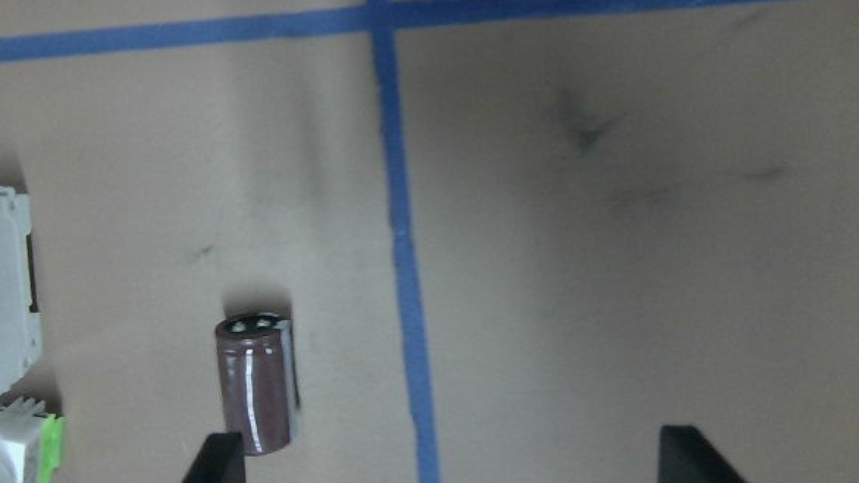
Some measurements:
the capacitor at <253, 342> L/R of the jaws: left
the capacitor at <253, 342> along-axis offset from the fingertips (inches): 4.2
